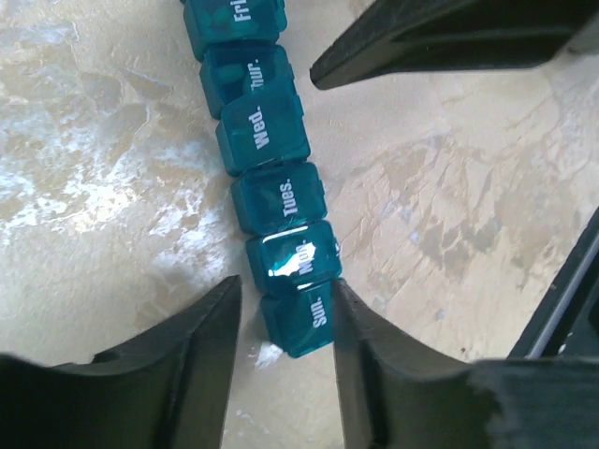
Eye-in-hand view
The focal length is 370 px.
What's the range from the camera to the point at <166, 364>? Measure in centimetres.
6.9 cm.
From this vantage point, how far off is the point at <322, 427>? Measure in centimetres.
19.2 cm.
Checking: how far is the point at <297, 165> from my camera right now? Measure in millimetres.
172 mm.
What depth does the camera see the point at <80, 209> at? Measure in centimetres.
14.9 cm.
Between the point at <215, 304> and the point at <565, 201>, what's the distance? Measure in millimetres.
337 mm.
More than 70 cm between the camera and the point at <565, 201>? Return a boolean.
False
